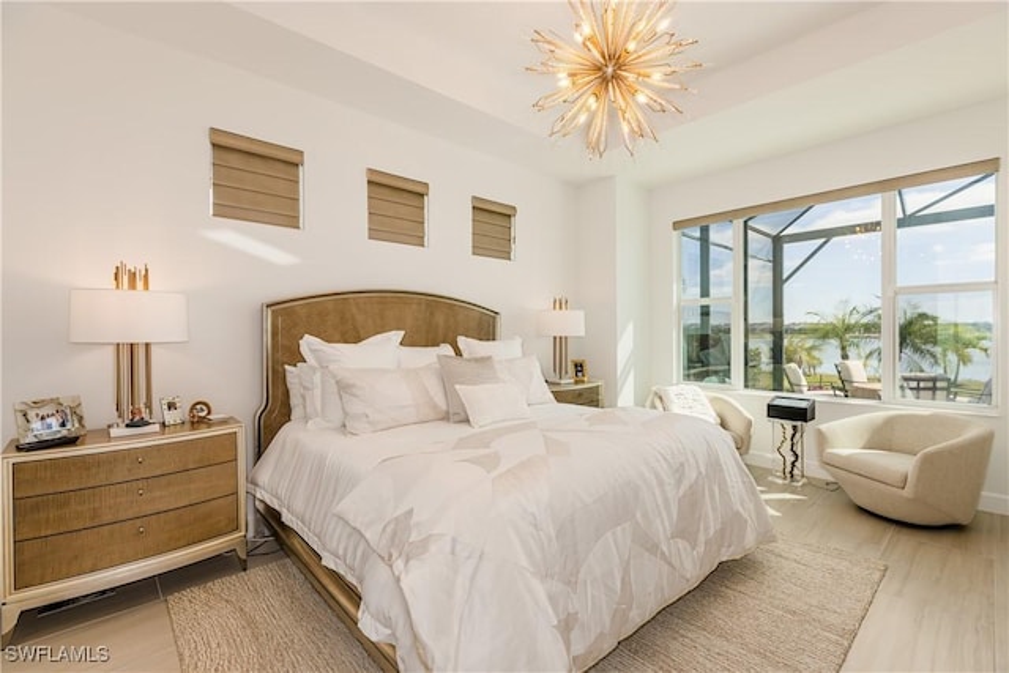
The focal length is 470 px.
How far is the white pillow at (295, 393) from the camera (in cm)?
285.5
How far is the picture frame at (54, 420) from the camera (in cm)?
201.2
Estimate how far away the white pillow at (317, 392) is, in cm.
269.8
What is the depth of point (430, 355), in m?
3.176
